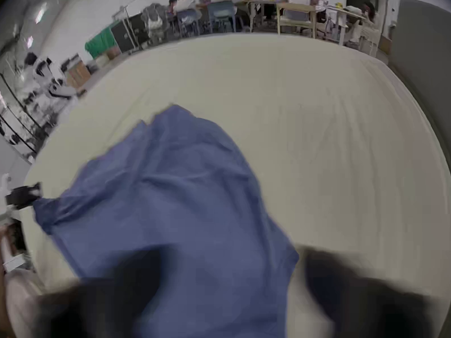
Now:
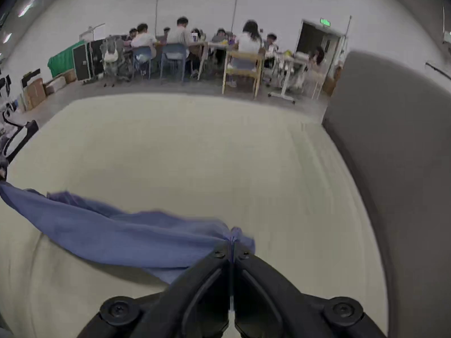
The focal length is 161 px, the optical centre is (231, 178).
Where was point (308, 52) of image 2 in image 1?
[358, 7]
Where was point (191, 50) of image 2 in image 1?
[238, 7]
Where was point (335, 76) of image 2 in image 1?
[390, 35]
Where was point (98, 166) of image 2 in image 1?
[177, 79]
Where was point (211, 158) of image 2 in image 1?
[298, 68]
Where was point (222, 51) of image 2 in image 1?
[271, 6]
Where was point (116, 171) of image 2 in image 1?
[200, 78]
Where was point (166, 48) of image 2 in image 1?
[212, 6]
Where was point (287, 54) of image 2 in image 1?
[339, 7]
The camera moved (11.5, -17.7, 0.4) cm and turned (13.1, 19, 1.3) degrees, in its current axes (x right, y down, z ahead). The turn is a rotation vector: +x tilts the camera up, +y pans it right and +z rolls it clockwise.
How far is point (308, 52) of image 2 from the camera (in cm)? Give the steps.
In image 1: (358, 7)
Lens distortion: too large to triangulate
Depth by eye ≈ 393.1 cm
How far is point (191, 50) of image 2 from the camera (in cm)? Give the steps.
In image 1: (238, 7)
Lens distortion: too large to triangulate
Depth by eye ≈ 218.9 cm
